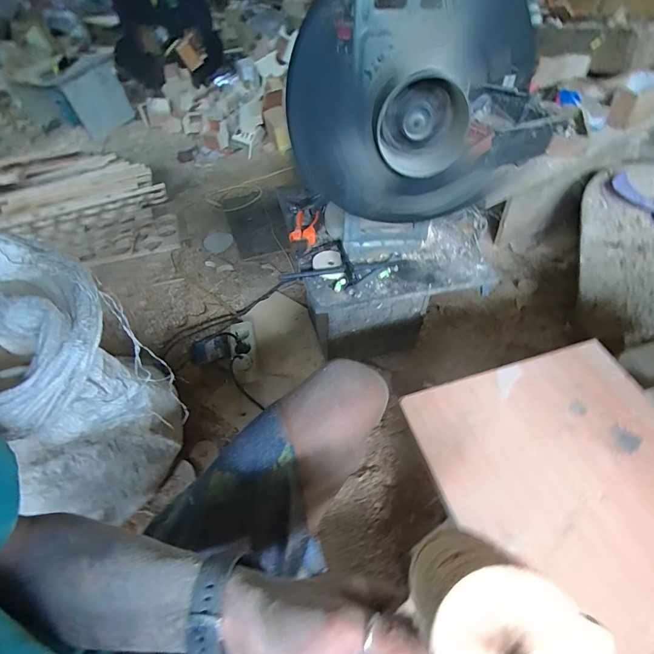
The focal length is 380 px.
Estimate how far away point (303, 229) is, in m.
0.690
